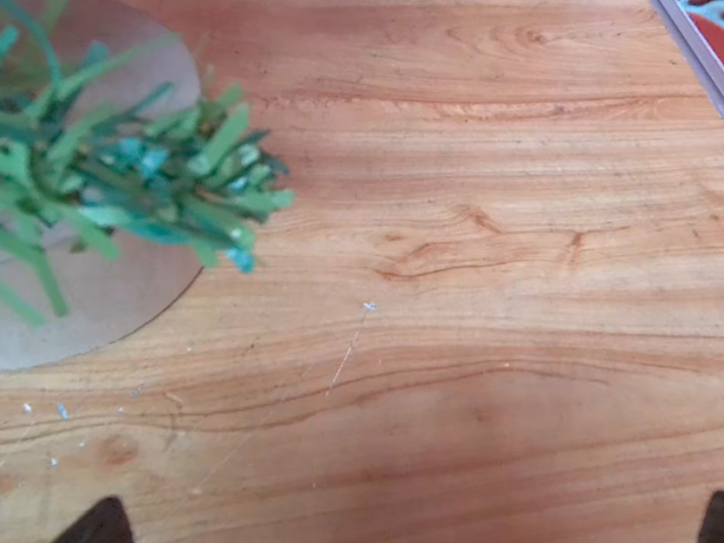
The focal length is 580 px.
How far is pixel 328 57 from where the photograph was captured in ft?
0.89

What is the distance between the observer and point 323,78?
26.2cm

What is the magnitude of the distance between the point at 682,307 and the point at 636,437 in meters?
0.06

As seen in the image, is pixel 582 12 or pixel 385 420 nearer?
pixel 385 420

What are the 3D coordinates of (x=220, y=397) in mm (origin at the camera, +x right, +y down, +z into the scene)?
(-41, 34, 187)

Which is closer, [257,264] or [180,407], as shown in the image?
[180,407]

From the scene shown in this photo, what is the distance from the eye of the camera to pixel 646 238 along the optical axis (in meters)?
0.23

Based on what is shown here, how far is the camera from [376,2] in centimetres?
29.5

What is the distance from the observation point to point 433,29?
28.7 cm

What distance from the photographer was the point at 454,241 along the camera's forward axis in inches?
8.71

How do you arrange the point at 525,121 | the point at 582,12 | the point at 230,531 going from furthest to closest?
the point at 582,12 > the point at 525,121 > the point at 230,531

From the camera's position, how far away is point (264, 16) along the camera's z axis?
282 millimetres

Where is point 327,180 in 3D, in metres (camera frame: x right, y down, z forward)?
(-0.013, -0.035, 0.231)

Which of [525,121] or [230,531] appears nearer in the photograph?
[230,531]

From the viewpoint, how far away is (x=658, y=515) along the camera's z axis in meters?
0.17

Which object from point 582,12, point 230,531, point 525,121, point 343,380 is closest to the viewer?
point 230,531

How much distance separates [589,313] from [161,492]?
147mm

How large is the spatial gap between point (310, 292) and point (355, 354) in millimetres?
26

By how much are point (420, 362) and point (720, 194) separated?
0.16 meters

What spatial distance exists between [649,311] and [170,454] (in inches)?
6.58

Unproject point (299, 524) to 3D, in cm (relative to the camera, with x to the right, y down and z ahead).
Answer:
(-1.6, 6.3, 17.0)

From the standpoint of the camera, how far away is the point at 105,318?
182mm

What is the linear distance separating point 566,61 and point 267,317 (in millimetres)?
196
